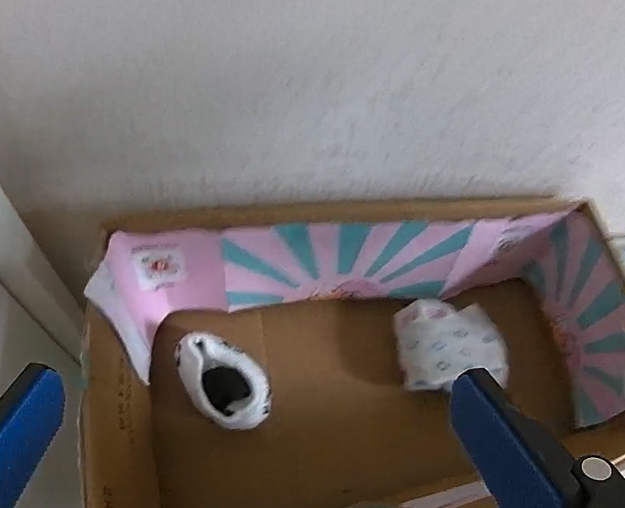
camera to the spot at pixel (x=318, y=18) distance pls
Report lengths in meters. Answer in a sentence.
The spot at pixel (x=318, y=18) is at a depth of 0.149 m.
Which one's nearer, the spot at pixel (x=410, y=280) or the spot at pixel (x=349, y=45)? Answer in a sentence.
Of the spot at pixel (x=349, y=45) and the spot at pixel (x=410, y=280), the one nearer the lens is the spot at pixel (x=349, y=45).
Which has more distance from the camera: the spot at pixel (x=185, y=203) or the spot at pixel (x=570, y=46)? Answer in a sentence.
Between the spot at pixel (x=570, y=46) and the spot at pixel (x=185, y=203), the greater distance from the camera belongs to the spot at pixel (x=185, y=203).
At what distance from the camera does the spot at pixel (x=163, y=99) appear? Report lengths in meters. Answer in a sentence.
The camera is separated from the spot at pixel (x=163, y=99) by 0.171 m.
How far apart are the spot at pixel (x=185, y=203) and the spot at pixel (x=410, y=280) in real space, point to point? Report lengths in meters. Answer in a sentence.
A straight line from the spot at pixel (x=185, y=203) to the spot at pixel (x=410, y=280) would be 0.146 m long.
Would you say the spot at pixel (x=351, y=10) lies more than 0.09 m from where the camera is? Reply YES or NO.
YES.
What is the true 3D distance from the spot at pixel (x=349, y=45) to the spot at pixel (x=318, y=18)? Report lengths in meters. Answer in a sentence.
Measured in 3D, the distance from the spot at pixel (x=349, y=45) to the spot at pixel (x=318, y=18) is 0.017 m.
